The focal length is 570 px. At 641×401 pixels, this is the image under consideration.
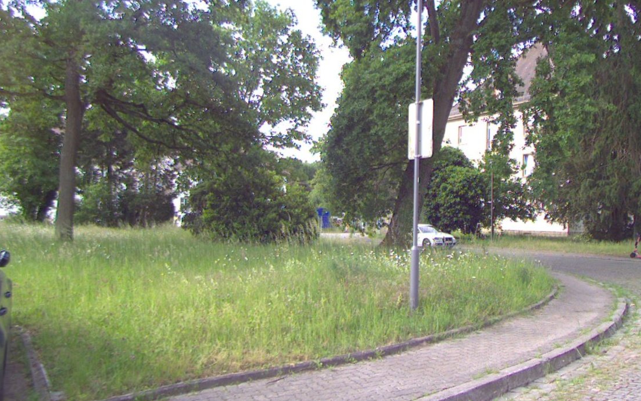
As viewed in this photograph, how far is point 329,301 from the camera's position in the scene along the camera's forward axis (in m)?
7.20

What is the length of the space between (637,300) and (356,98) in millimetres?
10547

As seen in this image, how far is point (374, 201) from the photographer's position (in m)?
22.2

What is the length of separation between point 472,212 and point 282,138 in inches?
682

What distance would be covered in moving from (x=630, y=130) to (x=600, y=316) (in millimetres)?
28685

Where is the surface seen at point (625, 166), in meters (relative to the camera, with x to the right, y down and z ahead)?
(17.74, -1.90, 32.51)

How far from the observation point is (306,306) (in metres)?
6.88

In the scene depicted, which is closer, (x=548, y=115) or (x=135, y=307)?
(x=135, y=307)

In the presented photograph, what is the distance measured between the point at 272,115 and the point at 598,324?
115 feet

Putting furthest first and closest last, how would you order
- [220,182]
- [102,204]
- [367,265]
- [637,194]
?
[102,204] > [637,194] > [220,182] > [367,265]

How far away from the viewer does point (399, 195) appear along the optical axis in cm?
2191

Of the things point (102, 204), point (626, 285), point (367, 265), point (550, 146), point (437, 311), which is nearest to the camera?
point (437, 311)

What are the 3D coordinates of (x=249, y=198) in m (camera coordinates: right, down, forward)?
(-3.32, -0.07, 26.89)

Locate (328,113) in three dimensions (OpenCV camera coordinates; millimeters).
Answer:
(281, -2807, 19345)

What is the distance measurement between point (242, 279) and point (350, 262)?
1896mm

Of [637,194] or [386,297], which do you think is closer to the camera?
[386,297]

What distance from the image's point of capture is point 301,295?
708cm

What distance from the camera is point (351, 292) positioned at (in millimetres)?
7421

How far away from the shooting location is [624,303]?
35.7 ft

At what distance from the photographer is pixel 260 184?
28958mm

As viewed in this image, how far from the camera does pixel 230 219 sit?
26.6m

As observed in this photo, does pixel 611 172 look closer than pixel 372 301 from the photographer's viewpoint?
No

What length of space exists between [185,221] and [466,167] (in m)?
19.7
